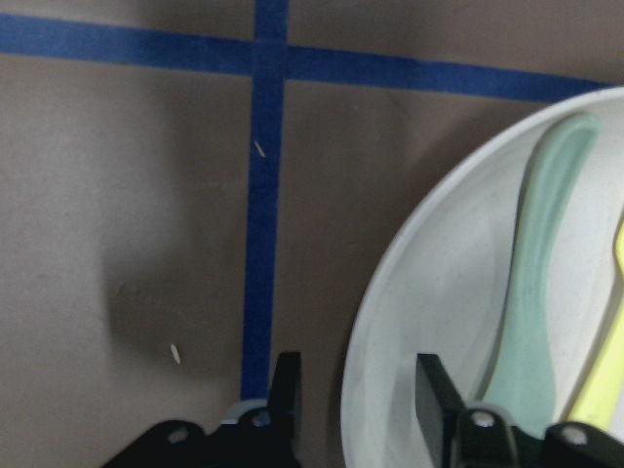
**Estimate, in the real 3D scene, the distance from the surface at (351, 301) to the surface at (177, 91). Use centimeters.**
9.9 cm

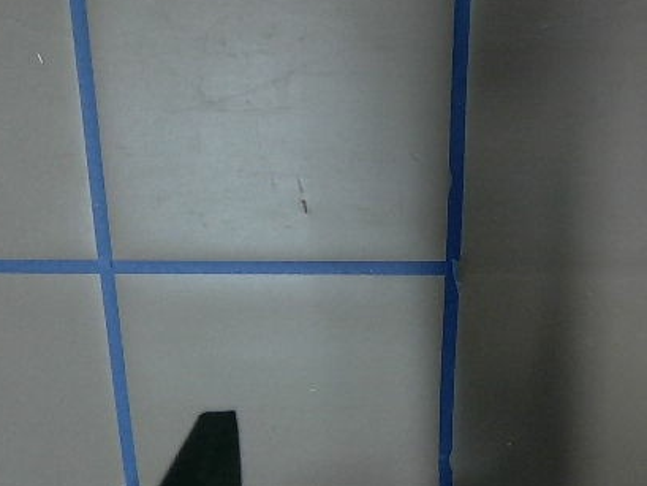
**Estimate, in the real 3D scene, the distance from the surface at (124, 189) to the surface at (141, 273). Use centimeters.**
6.2 cm

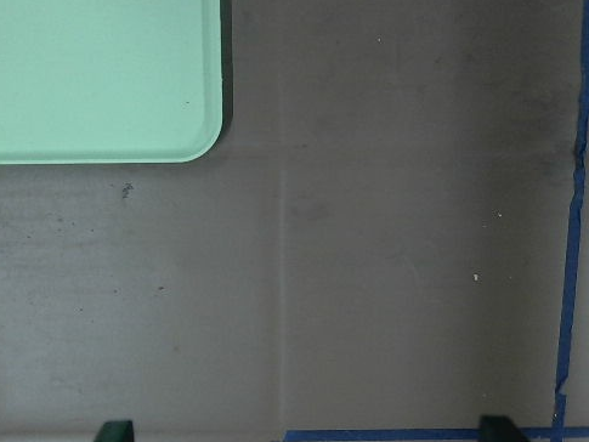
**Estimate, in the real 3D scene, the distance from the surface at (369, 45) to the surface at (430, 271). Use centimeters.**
18.1 cm

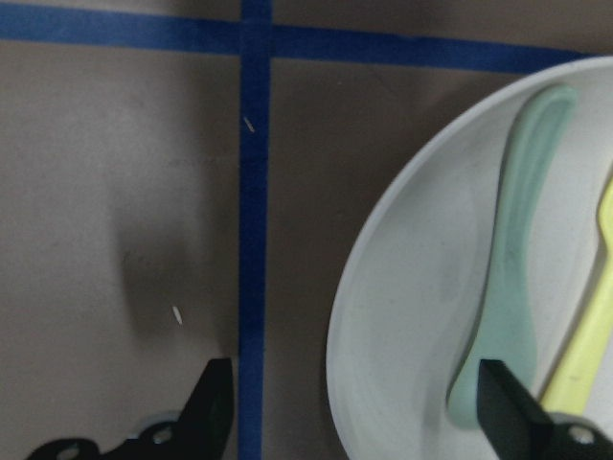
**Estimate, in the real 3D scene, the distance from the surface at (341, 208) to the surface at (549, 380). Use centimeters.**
13.7 cm

